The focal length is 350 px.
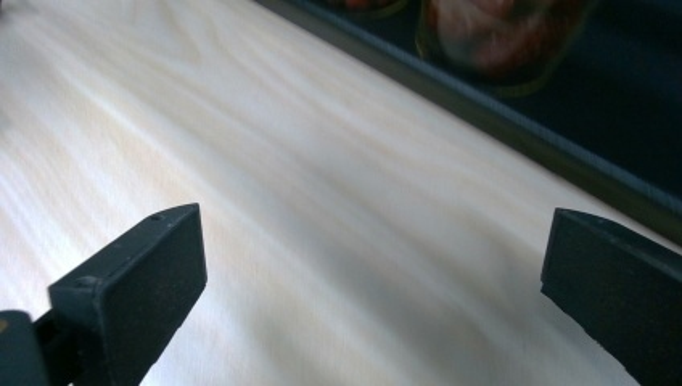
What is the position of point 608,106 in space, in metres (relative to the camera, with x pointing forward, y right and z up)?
(0.145, 0.112, 0.036)

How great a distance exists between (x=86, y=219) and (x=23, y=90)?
90 mm

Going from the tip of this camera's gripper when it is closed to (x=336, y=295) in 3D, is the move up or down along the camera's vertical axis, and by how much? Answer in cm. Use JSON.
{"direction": "down", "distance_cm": 2.9}

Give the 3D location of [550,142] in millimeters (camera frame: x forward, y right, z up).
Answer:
(135, 82, 19)

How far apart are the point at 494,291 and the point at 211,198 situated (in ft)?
0.369

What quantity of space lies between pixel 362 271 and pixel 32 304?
0.113 meters

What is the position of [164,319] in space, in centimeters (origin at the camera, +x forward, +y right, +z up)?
(7.1, -3.6, -2.6)

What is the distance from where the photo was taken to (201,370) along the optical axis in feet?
0.359

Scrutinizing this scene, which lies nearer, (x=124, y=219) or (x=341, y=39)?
(x=124, y=219)

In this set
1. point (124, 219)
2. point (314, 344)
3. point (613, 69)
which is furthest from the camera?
point (613, 69)

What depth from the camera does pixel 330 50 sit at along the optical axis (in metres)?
0.185

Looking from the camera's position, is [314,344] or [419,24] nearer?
[314,344]

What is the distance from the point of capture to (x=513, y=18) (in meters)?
0.128

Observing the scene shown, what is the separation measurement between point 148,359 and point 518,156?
0.492ft

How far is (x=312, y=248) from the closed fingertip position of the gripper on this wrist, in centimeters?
3.0

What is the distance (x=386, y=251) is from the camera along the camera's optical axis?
0.424 ft

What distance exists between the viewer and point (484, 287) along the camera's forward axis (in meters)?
0.123

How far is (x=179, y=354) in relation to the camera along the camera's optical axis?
4.40 inches

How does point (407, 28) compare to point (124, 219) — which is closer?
point (124, 219)

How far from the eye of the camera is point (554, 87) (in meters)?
0.151

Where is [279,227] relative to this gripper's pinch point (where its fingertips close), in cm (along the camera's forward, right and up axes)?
(2.2, -3.2, -0.7)

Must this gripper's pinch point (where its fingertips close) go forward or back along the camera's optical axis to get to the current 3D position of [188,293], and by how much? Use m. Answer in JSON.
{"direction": "back", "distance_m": 0.032}

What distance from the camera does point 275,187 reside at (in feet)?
0.470

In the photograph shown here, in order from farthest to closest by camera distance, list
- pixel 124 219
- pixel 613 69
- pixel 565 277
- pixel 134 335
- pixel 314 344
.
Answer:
pixel 613 69 > pixel 124 219 > pixel 314 344 > pixel 565 277 > pixel 134 335

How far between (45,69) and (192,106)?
3.36 inches

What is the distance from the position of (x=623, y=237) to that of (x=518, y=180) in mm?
76

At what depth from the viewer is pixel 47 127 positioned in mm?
159
